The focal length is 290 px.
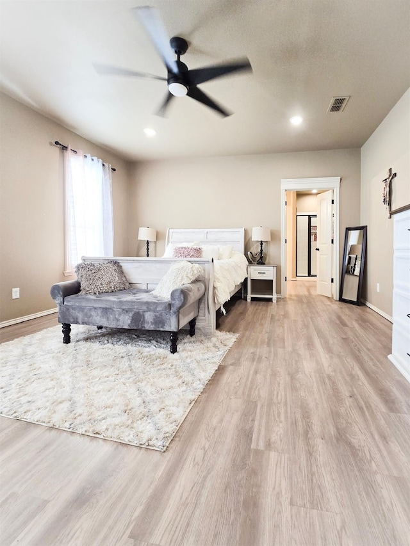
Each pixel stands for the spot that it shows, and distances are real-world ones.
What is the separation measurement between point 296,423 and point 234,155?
5068mm

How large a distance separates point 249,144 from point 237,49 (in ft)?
7.91

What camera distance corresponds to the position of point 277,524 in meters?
0.92

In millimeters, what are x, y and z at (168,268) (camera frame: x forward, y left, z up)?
(3100, 399, 49)

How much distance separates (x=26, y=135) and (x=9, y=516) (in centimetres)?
403

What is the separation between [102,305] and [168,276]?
26.1 inches

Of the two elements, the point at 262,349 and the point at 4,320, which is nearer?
the point at 262,349

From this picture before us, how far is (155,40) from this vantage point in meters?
2.44

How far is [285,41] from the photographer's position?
7.98 feet

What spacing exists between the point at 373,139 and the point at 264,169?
1786 millimetres

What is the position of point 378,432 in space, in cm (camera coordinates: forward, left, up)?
(139, -84, -77)

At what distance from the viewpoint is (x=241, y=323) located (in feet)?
11.5

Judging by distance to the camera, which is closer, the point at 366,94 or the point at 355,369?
the point at 355,369

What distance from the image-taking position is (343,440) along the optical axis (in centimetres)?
133

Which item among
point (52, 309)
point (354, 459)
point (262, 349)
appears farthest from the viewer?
point (52, 309)

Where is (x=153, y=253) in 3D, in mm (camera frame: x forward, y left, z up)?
(6062, 1093, 421)

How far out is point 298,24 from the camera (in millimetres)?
2248

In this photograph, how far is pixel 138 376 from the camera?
1981 millimetres

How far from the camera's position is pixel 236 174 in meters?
5.57

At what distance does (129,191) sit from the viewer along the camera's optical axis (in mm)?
6137

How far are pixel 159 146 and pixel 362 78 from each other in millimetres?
3227

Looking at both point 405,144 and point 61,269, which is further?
point 61,269

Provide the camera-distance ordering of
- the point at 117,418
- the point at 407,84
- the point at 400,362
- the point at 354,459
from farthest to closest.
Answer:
1. the point at 407,84
2. the point at 400,362
3. the point at 117,418
4. the point at 354,459
